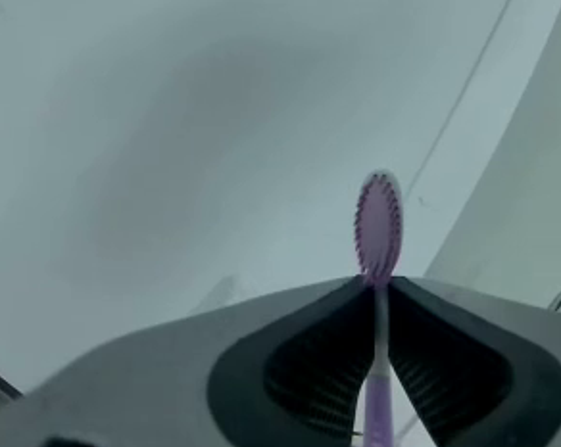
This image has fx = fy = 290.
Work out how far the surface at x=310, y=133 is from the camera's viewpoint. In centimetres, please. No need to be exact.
35 cm
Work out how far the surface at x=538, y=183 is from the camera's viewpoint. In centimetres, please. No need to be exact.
49 cm
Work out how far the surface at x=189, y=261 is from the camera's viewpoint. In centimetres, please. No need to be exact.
44 cm
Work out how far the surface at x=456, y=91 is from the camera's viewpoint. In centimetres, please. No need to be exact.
30 cm
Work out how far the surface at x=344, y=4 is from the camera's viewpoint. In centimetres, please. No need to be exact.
28 cm
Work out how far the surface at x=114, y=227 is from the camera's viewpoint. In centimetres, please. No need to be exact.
43 cm
